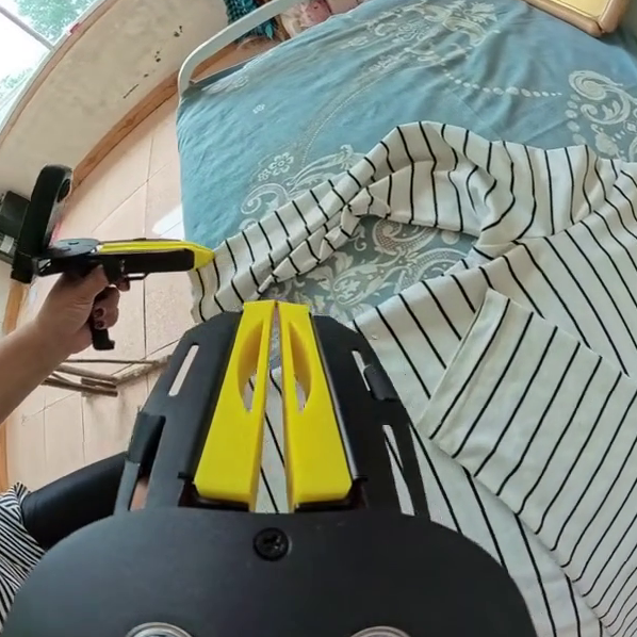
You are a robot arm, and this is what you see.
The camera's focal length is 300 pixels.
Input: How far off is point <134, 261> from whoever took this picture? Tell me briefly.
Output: The depth is 24.7 cm.
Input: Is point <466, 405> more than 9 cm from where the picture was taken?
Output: Yes.
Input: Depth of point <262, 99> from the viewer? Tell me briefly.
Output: Approximately 42.7 cm.
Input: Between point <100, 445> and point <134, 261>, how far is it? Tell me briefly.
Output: 133.0 cm
